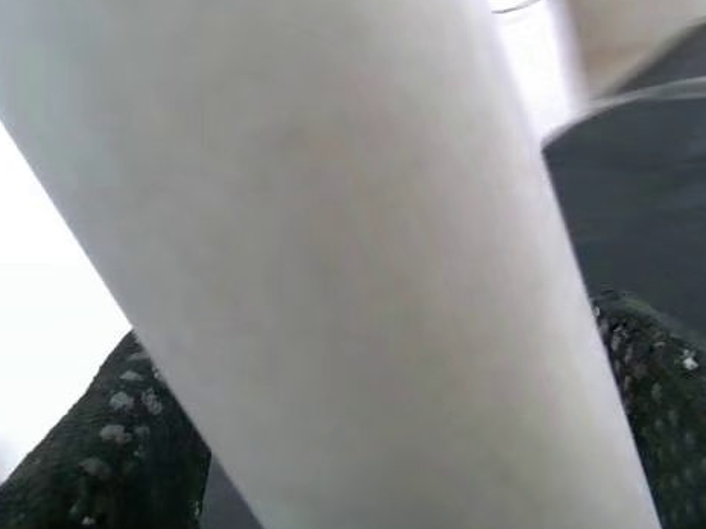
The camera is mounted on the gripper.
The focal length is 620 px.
Query: How far does the leg at x=317, y=219 lie from the point of view of this shot (mm)? A rough figure will do. Just the number.
Result: 51
Query: Length of the straight line joining the surface at x=163, y=453 and the leg at x=317, y=219 (mm)? A rough figure will do. Just the number.
Result: 33
Query: need distance the surface at x=101, y=269 to the surface at x=145, y=476
Use mm. A rough figure will do. Just the number.
Result: 22
